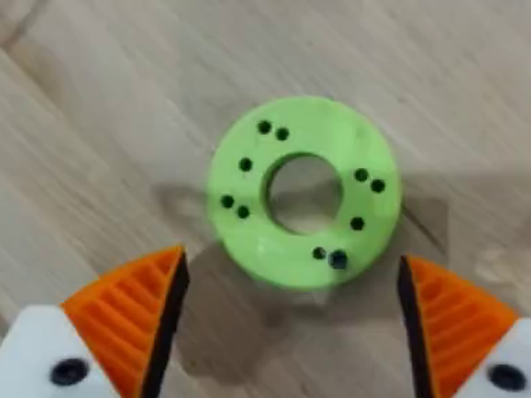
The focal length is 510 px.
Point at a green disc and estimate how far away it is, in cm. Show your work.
Position in the image: (296, 126)
Endpoints: (208, 193), (401, 193)
Apparent span = 401 - 208 = 193 px
Physical span ≈ 8.8 cm
Distance = focal length × physical span / apparent span = 510 × 8.8 / 193 = 23.3 cm
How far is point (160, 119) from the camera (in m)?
0.260
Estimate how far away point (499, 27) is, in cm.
24.0
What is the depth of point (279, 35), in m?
0.252
